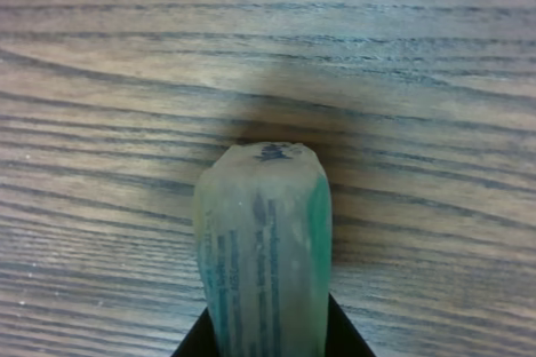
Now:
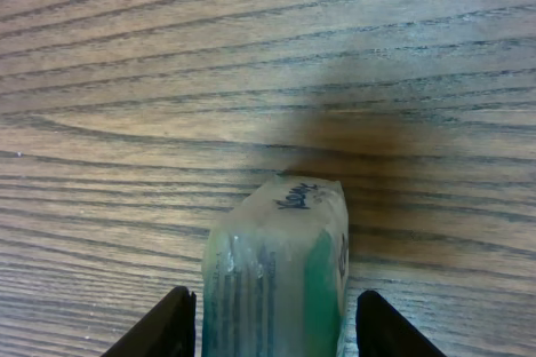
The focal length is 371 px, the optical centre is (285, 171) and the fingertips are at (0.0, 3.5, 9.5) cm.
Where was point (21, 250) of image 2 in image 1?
out of view
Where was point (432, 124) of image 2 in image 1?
[422, 86]
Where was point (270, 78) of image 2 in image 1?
[261, 23]
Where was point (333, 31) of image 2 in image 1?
out of view
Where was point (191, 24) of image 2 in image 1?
out of view
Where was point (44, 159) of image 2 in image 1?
out of view
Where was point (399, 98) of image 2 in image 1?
[391, 57]
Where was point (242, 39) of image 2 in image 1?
out of view
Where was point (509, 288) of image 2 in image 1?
[479, 253]
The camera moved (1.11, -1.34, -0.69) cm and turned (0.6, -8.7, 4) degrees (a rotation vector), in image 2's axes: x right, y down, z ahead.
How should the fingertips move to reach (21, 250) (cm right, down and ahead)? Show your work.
Same point in image 1: out of view, so can't triangulate
Estimated depth: about 14.6 cm
Right of the camera = (x - centre x) * depth / focal length = (21 - 285) * 14.6 / 371 = -10.4 cm
Down from the camera = (y - centre y) * depth / focal length = (250 - 171) * 14.6 / 371 = 3.1 cm
Offset = (right, down, depth) - fingertips = (-10.4, 3.1, 14.6) - (0.0, 3.5, 9.5) = (-10.4, -0.4, 5.1) cm
If I closed now, would that point be between the fingertips? no
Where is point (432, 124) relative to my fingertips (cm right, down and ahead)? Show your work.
Same point in image 1: (422, 86)
Lens distortion: small
Without the rotation = (422, 86) rotated by (-0.6, 8.7, -4) degrees = (483, 72)
Parallax in y = 72 - 124 = -52 px
Pixels from centre = 72 - 171 = -99 px
Depth = (focal length * move down - pixels from centre * move ahead) / parallax = (371 * (-1.34) - (-99) * (-0.69)) / (-52) = (-497.14 - 68.31) / (-52) = -565.45 / (-52) = 10.9 cm
Right of the camera = (x - centre x) * depth / focal length = (432 - 285) * 10.9 / 371 = 4.3 cm
Down from the camera = (y - centre y) * depth / focal length = (124 - 171) * 10.9 / 371 = -1.4 cm
Offset = (right, down, depth) - fingertips = (4.3, -1.4, 10.9) - (0.0, 3.5, 9.5) = (4.3, -4.9, 1.4) cm
If I closed now, would that point be between the fingertips? no
